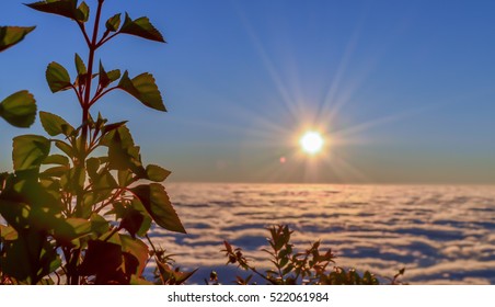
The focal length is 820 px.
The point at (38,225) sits 72.2 centimetres from the camera.
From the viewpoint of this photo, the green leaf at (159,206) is 78.1 centimetres away.
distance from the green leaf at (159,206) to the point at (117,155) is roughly 6.4 centimetres
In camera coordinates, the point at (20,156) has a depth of 75.7 centimetres.
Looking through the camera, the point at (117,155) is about 76.4 centimetres away.
